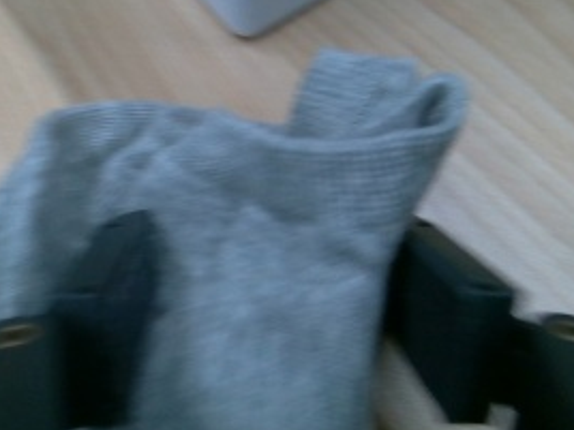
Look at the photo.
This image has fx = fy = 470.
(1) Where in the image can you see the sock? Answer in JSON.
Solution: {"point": [221, 279]}
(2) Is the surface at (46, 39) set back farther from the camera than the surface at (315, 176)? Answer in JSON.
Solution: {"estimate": true}
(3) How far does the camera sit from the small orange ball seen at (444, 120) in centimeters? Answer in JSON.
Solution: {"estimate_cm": null}
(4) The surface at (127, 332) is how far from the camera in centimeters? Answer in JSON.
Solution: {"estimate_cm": 7.2}
